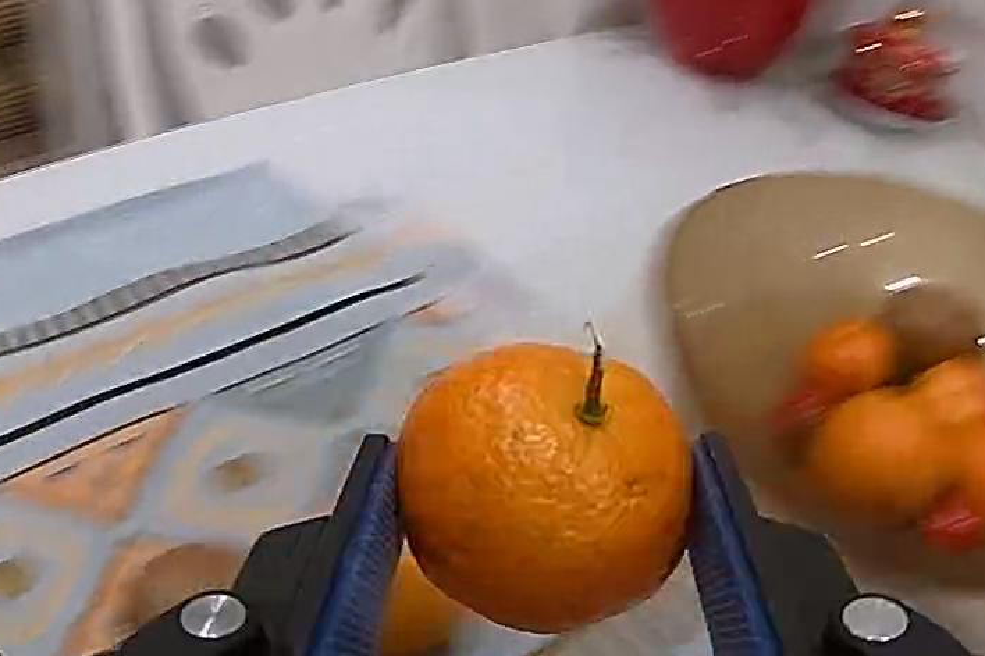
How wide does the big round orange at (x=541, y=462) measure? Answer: That'd be about 0.038 metres.
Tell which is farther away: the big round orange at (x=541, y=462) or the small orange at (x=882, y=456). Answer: Looks like the small orange.
